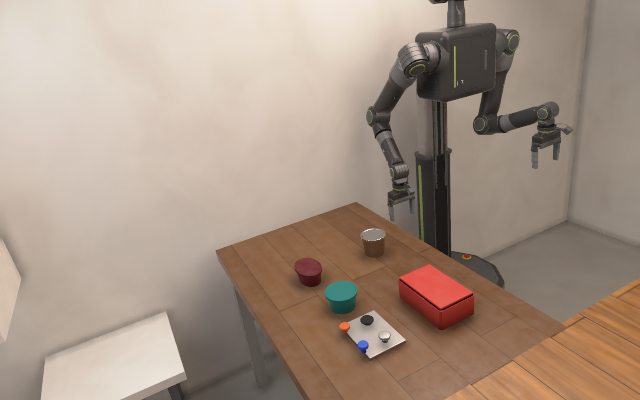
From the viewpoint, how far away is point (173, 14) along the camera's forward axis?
1.598m

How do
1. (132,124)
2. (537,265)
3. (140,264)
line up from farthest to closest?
(537,265) > (140,264) > (132,124)

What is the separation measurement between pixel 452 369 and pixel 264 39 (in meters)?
1.384

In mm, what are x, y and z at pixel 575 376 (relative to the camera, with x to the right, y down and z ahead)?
(609, 421, 1046)

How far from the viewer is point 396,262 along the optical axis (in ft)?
5.214

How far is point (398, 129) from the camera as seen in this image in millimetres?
2220

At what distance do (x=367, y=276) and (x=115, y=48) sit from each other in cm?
119.5

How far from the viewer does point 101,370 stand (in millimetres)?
1655

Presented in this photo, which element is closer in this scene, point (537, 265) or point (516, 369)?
point (516, 369)

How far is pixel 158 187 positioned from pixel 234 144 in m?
0.353

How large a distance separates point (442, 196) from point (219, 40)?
1.253 meters

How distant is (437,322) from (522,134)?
1.831 metres

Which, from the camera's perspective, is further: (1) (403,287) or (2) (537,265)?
(2) (537,265)

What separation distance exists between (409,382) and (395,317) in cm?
24.8

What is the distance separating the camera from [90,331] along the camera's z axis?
1.819 m

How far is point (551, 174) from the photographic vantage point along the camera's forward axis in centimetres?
290.7

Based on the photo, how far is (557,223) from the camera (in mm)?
3113

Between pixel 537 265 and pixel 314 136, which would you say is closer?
pixel 314 136

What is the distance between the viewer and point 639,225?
2.698 m

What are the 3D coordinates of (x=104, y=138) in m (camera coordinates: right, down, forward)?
(-0.795, -0.227, 1.620)

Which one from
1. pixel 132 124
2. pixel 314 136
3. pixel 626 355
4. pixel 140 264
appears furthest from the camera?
pixel 314 136

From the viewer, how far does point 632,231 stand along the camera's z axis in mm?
2748

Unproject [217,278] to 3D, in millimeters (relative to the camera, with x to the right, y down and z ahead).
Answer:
(-470, 360, 2013)
